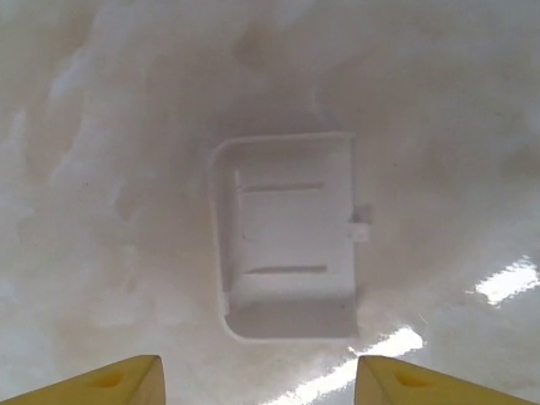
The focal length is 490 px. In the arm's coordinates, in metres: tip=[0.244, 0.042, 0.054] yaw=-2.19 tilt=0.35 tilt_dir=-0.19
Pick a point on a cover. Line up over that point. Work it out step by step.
Cover: pixel (287, 240)
Where the gripper would land: (283, 295)
Offset right in the picture: about 0.001 m
Offset up in the picture: about 0.016 m
Picture right, in the arm's axes = (cos(yaw), sin(yaw)) = (cos(-2.19), sin(-2.19)) = (-0.580, -0.814)
Picture up, in the arm's axes = (-sin(yaw), cos(yaw)) = (0.814, -0.580)
Move = offset right * picture right + offset up * picture up = 0.001 * (-0.580, -0.814) + 0.016 * (0.814, -0.580) = (0.012, -0.010) m
New position = tip + move = (0.244, 0.042) + (0.012, -0.010) = (0.256, 0.032) m
Length of the move = sqrt(0.012^2 + (-0.010)^2) = 0.016 m
Lined up to begin with (within 0.02 m)? 0.016 < 0.02, so yes
